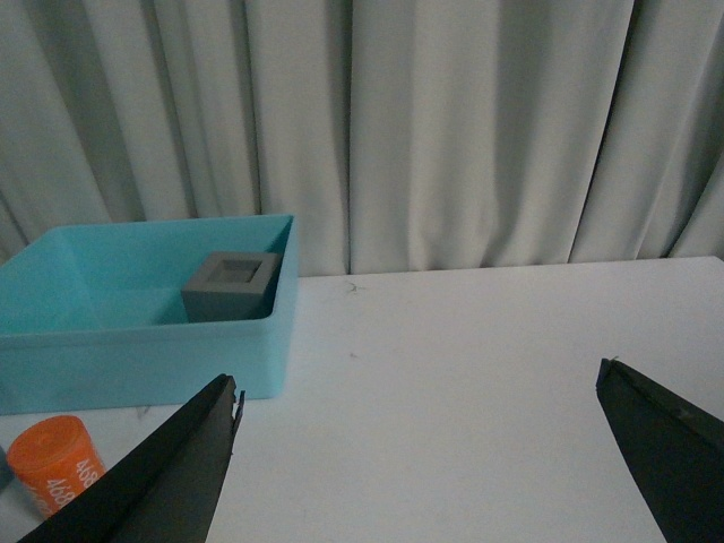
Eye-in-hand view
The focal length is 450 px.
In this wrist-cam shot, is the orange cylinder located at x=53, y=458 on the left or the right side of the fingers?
left
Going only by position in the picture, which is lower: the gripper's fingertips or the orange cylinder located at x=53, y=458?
the orange cylinder located at x=53, y=458
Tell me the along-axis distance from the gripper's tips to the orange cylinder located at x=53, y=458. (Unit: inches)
4.8 inches
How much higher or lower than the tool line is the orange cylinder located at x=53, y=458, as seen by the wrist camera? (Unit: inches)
down: 7.4 inches
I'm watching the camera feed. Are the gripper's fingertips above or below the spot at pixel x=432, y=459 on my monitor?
above
